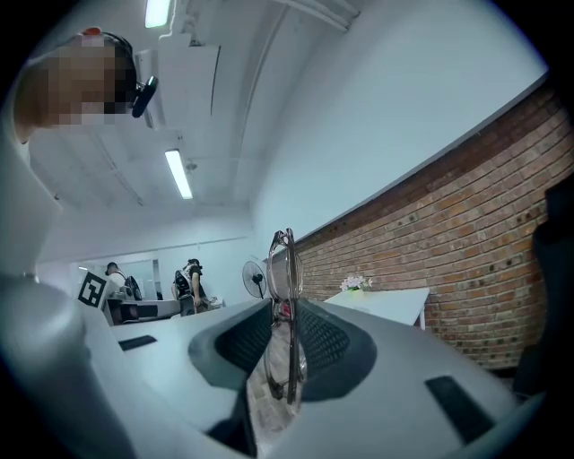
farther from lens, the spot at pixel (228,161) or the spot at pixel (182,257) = The spot at pixel (182,257).
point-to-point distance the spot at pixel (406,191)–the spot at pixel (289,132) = 1.44 m.
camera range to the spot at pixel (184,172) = 1.65 m.
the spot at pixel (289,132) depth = 1.45 m.
